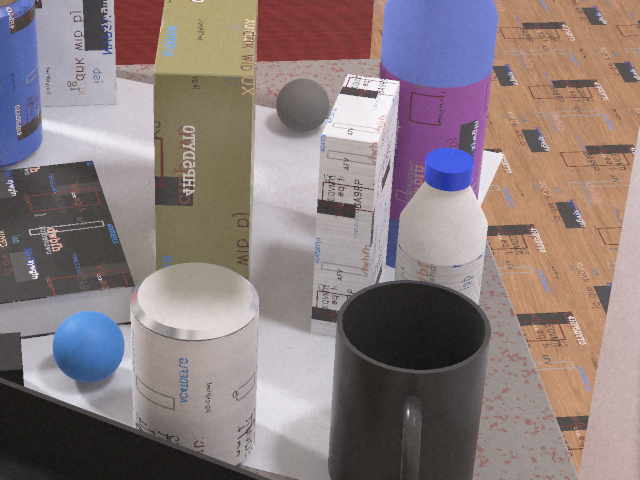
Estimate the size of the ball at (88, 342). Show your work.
Physical size ≈ 4.4 cm
Endpoints: (88, 311), (88, 382)
Apparent size = 382 − 311 = 71 px
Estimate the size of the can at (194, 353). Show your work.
Physical size ≈ 10.9 cm
Endpoints: (194, 263), (194, 450)
Apparent size = 450 − 263 = 187 px
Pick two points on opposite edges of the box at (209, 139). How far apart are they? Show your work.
Physical size ≈ 6.1 cm
Endpoints: (154, 138), (254, 140)
Apparent size = √((254 − 154)² + (140 − 138)²) = 100 px
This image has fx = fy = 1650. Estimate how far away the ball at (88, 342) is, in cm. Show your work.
Distance from the camera = focal length × physical size / apparent size = 1650 × 4.4 / 71 = 102.3 cm
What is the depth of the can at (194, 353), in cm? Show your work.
Distance from the camera = focal length × physical size / apparent size = 1650 × 10.9 / 187 = 96.2 cm
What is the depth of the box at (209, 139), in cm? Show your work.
Distance from the camera = focal length × physical size / apparent size = 1650 × 6.1 / 100 = 100.7 cm
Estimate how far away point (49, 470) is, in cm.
98.0
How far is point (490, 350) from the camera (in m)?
1.100
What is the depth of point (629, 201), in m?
1.566
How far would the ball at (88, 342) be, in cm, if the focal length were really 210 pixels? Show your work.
Distance from the camera = focal length × physical size / apparent size = 210 × 4.4 / 71 = 13.0 cm
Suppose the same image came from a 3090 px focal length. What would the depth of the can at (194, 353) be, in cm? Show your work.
Distance from the camera = focal length × physical size / apparent size = 3090 × 10.9 / 187 = 180.1 cm
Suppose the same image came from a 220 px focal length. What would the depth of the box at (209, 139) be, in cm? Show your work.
Distance from the camera = focal length × physical size / apparent size = 220 × 6.1 / 100 = 13.4 cm
